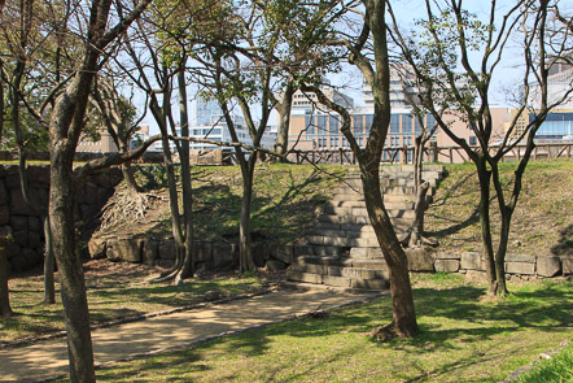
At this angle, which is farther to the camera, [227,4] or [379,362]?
[227,4]

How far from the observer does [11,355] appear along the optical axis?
10.0m

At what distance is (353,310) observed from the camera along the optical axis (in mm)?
12931

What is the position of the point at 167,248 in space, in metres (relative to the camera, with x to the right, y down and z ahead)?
(-2.89, 1.43, 18.57)

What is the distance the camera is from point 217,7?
12.2 m

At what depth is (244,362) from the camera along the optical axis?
9.27m

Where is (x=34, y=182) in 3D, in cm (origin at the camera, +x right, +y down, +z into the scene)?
(-628, -17, 1935)

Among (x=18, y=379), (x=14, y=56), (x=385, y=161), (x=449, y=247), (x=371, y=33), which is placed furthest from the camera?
(x=385, y=161)

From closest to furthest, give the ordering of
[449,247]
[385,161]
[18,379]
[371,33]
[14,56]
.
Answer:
[18,379] → [371,33] → [14,56] → [449,247] → [385,161]

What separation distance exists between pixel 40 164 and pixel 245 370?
510 inches

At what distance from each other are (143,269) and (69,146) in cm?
1254

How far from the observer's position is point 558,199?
57.6 ft

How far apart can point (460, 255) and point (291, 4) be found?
7810 millimetres

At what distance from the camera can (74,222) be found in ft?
21.0

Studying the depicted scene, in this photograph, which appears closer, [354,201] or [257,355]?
[257,355]

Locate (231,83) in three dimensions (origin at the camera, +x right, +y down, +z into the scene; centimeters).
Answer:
(-77, -151, 1100)

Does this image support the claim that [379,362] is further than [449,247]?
No

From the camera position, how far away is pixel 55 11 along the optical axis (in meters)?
14.2

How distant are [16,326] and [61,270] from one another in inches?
233

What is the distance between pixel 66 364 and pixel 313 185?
1244 cm

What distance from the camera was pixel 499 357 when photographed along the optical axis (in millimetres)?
8675

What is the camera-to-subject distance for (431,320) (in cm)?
1144

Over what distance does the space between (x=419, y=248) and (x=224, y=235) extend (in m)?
5.06
